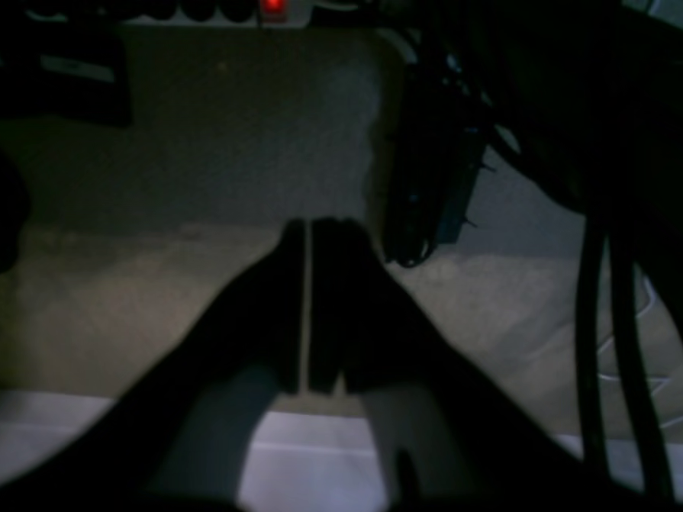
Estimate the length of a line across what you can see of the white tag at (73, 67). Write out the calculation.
Actual size: about 9.8 cm
Edge pixels: (40, 61), (114, 75)
Apparent size = sqrt((114 - 40)^2 + (75 - 61)^2) = 75 px
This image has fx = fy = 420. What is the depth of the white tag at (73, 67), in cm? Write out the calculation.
Depth = focal length * actual size / apparent size = 420 * 9.8 / 75 = 54.9 cm
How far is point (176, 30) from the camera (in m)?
0.525
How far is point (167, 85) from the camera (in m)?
0.566
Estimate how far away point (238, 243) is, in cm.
72.7
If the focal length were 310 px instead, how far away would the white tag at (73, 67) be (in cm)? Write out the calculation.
Depth = focal length * actual size / apparent size = 310 * 9.8 / 75 = 40.5 cm
